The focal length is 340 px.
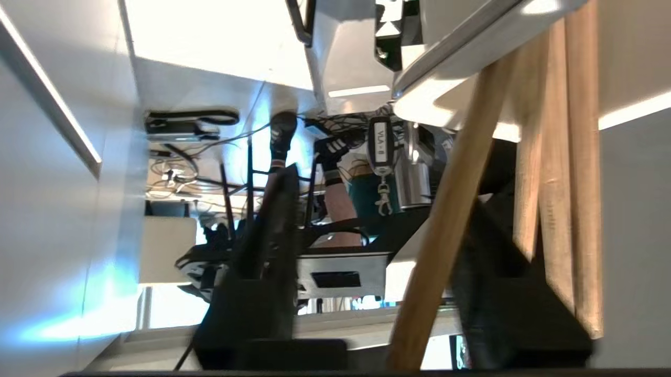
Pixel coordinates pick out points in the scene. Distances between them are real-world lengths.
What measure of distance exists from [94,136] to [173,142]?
3.063ft

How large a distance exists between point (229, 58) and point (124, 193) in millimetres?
481

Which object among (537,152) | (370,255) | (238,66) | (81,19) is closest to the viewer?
(537,152)

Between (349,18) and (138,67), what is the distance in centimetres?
80.0

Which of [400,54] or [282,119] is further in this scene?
[282,119]

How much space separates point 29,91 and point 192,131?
108.2cm

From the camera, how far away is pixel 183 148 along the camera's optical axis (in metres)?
1.63

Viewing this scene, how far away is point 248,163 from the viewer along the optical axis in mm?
1708

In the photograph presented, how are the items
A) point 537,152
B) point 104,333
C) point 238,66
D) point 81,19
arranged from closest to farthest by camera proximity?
1. point 537,152
2. point 81,19
3. point 104,333
4. point 238,66

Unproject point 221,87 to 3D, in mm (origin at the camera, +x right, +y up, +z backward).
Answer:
(-385, 359, -1141)

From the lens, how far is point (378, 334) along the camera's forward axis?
106.0cm

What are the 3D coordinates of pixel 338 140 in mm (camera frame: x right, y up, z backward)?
(12, 238, -1511)

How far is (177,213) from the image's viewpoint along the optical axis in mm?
2708

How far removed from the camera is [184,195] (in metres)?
2.42

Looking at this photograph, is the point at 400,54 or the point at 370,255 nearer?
the point at 370,255

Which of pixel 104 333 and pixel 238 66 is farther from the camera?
pixel 238 66

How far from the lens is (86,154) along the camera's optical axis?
527 millimetres

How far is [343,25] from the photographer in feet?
1.73

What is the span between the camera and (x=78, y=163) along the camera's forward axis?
1.606 ft

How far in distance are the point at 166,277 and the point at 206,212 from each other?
0.56 m

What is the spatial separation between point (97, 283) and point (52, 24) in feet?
1.58

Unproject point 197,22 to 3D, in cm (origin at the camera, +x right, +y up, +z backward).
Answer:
(-35.0, 43.4, -85.4)

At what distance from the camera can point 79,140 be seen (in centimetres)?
48.8
